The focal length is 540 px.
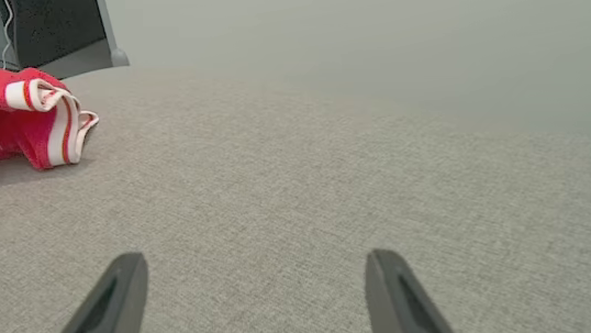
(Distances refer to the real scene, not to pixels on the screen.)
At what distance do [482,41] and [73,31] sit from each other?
1.582 meters

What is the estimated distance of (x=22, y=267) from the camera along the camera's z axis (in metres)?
0.241

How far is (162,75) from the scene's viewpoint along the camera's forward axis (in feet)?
1.675

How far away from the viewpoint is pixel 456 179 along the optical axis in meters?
0.286

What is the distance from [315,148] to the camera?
327 mm

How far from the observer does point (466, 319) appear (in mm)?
195

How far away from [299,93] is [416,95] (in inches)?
11.98

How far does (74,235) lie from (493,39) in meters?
0.515

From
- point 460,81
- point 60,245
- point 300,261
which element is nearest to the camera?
point 300,261

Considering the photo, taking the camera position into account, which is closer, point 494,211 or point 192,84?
point 494,211

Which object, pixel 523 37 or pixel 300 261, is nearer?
pixel 300 261

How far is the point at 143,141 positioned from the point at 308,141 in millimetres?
109

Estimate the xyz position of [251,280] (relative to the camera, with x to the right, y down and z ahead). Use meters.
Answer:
(-0.018, 0.047, 0.220)

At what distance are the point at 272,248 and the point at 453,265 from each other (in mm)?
75

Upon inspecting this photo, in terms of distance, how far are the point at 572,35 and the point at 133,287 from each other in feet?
1.943

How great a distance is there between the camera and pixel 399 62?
0.701 meters

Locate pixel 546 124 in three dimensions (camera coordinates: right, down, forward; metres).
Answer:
(0.274, -0.044, 0.628)

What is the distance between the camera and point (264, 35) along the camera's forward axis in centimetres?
80.5

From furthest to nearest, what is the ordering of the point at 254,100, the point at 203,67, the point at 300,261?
1. the point at 203,67
2. the point at 254,100
3. the point at 300,261

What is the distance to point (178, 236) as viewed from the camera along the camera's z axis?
251mm

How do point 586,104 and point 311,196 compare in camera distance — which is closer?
point 311,196

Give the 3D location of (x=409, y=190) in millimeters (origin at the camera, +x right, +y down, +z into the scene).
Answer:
(56, 12, 276)

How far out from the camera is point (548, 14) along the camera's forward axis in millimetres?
582
